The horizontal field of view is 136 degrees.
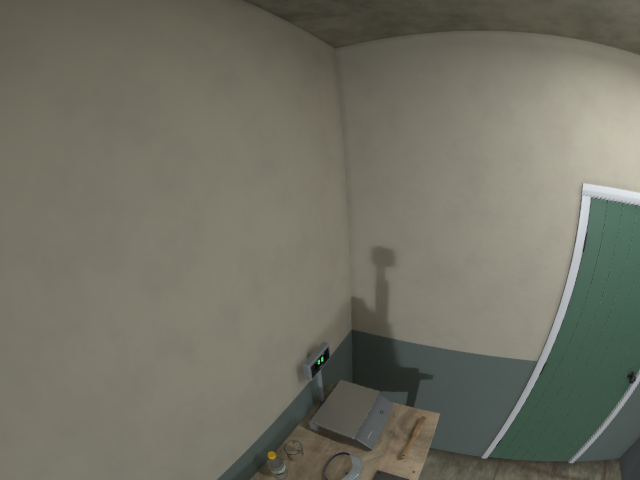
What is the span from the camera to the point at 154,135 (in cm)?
49.4

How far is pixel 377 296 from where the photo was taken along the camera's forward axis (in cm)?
144.3

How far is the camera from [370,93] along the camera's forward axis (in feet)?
3.69

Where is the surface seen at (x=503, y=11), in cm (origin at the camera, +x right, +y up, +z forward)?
(67.0, 83.5, 56.3)

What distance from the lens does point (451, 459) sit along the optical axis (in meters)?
1.43

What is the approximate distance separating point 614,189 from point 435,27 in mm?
1049

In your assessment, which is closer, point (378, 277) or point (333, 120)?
point (333, 120)

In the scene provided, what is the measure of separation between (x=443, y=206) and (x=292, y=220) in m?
0.68

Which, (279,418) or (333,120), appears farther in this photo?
(333,120)

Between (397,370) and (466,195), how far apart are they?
44.67 inches

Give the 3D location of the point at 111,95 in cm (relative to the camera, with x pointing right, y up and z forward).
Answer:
(-43.0, 29.8, 38.1)

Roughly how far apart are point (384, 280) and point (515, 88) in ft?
3.74

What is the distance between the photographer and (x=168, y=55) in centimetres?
46.8

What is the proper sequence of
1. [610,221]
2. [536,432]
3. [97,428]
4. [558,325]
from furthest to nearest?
[536,432], [558,325], [610,221], [97,428]

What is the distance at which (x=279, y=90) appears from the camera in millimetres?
834

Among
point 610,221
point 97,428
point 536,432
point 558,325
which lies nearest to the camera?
point 97,428

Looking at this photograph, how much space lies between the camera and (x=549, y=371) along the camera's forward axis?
0.99m

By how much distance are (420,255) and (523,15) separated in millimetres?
1184

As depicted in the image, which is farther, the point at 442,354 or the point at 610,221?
the point at 442,354

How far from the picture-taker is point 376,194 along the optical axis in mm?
1274

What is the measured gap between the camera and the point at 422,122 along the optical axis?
1054mm

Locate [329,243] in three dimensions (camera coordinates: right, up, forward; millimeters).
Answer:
(44, -16, 1248)

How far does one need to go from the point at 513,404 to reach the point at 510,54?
1893mm
